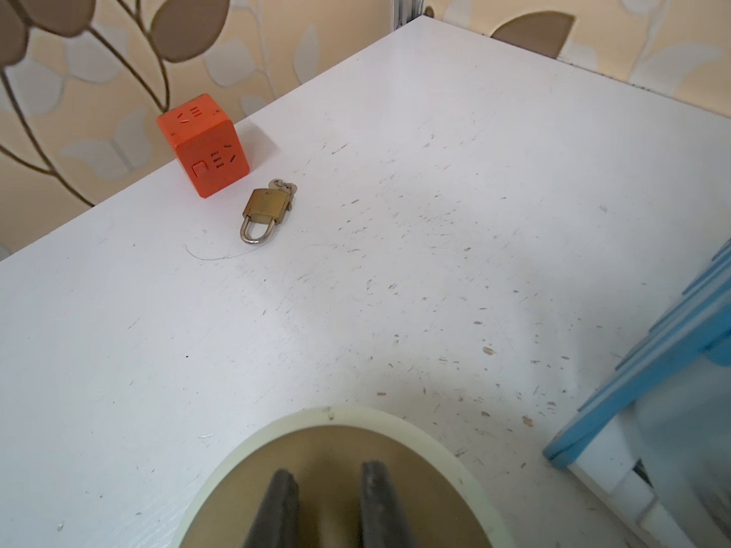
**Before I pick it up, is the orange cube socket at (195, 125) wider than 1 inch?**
Yes.

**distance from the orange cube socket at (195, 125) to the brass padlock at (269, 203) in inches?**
3.9

